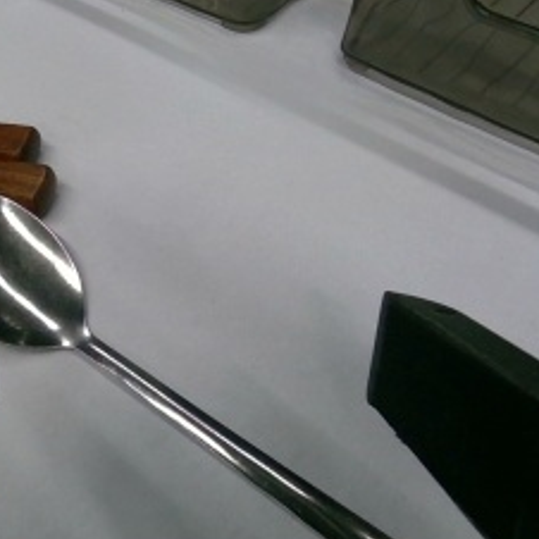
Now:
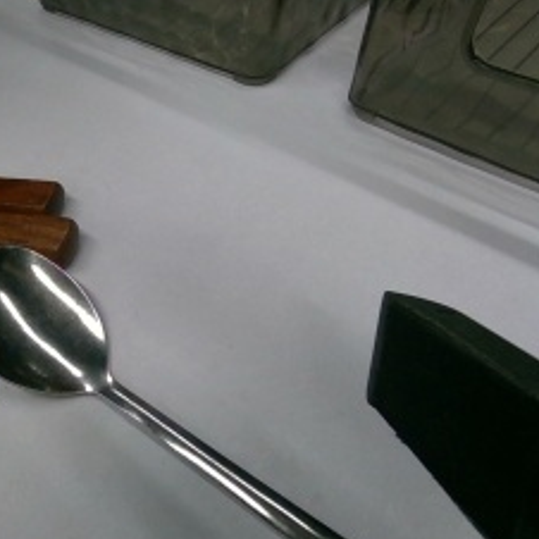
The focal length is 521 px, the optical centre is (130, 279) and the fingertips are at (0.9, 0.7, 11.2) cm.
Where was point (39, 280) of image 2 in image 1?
[13, 229]
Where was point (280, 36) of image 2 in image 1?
out of view
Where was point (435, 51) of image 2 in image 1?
out of view
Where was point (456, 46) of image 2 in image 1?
out of view
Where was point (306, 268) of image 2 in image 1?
[294, 223]
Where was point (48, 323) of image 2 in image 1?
[23, 274]
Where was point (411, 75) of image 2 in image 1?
[408, 22]
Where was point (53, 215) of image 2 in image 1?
[28, 162]
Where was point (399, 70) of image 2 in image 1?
[396, 17]
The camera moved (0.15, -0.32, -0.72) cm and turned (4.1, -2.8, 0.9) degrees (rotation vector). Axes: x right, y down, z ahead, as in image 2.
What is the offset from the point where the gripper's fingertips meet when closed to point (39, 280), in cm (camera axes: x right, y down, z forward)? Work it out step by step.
Same point in image 1: (13, 229)
Lens distortion: small
With the camera's turn undone = (13, 229) rotated by (-4.1, 2.8, -0.9) degrees = (39, 268)
Disparity in y = 268 - 280 = -12 px
Pixels from centre = 268 - 279 = -11 px
Depth = (focal length * move down - pixels from centre * move ahead) / disparity = (521 * (-0.32) - (-11) * (-0.72)) / (-12) = (-166.72 - 7.92) / (-12) = -174.64 / (-12) = 14.6 cm
Right of the camera = (x - centre x) * depth / focal length = (39 - 130) * 14.6 / 521 = -2.6 cm
Down from the camera = (y - centre y) * depth / focal length = (280 - 279) * 14.6 / 521 = 0.0 cm
Offset = (right, down, depth) - fingertips = (-2.6, 0.0, 14.6) - (0.9, 0.7, 11.2) = (-3.5, -0.7, 3.4) cm
Would the fingertips close on that exact spot? no
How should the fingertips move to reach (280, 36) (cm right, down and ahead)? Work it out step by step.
Same point in image 1: out of view, so can't triangulate
Depth ≈ 20.2 cm
Right of the camera = (x - centre x) * depth / focal length = (280 - 130) * 20.2 / 521 = 5.8 cm
Down from the camera = (y - centre y) * depth / focal length = (36 - 279) * 20.2 / 521 = -9.4 cm
Offset = (right, down, depth) - fingertips = (5.8, -9.4, 20.2) - (0.9, 0.7, 11.2) = (4.9, -10.1, 9.0) cm
Would the fingertips close on that exact spot? no
